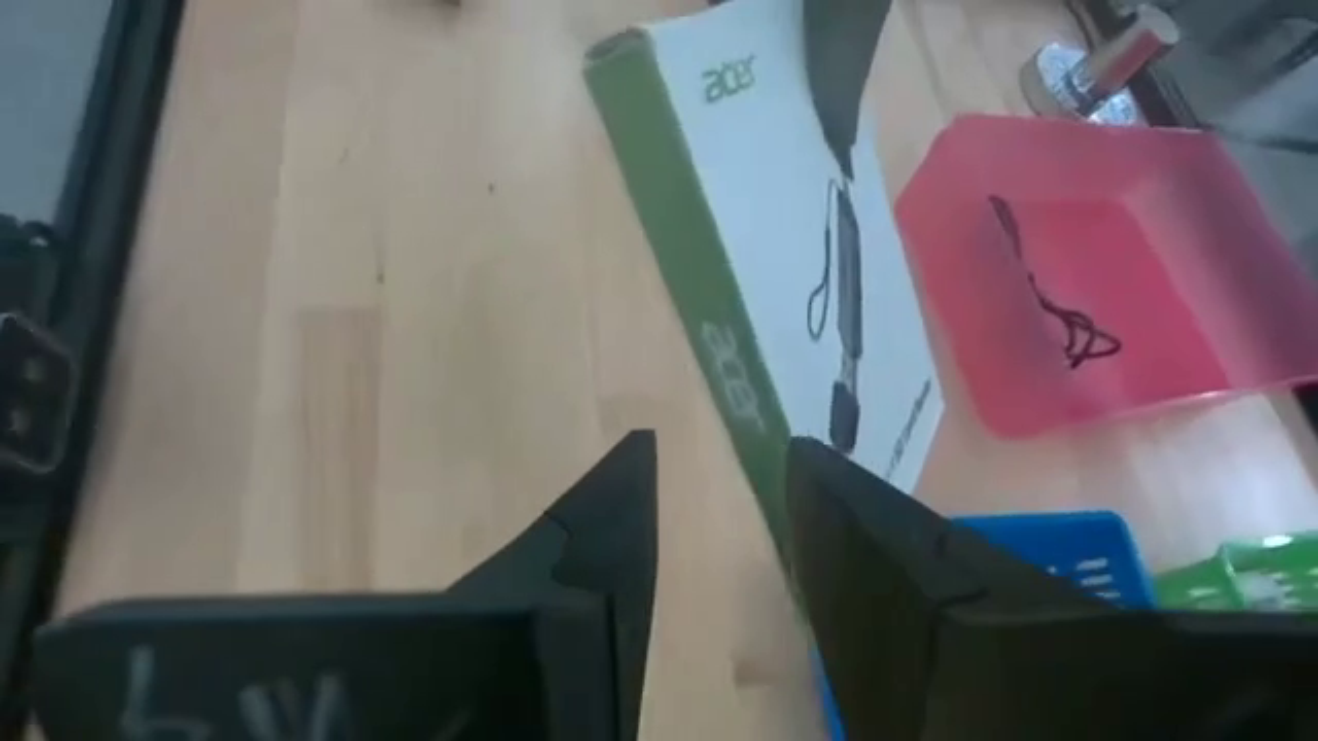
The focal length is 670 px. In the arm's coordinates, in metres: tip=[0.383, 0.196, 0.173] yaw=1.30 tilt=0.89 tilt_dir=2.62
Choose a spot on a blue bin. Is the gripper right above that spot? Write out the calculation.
Blue bin: pixel (1078, 544)
Where the gripper would land: (551, 623)
Error right in the image ≈ 0.237 m
Error up in the image ≈ 0.039 m
Image right, in the arm's axes = (cos(yaw), sin(yaw)) = (cos(1.30), sin(1.30)) = (0.267, 0.964)
Image up, in the arm's axes = (-sin(yaw), cos(yaw)) = (-0.964, 0.267)
Move = error right * image right + error up * image up = 0.237 * (0.267, 0.964) + 0.039 * (-0.964, 0.267) = (0.026, 0.239) m
New position = tip + move = (0.383, 0.196) + (0.026, 0.239) = (0.409, 0.435) m
Length of the move = sqrt(0.026^2 + 0.239^2) = 0.240 m
Lined up (within 0.02 m)? 0.240 >= 0.02, so no
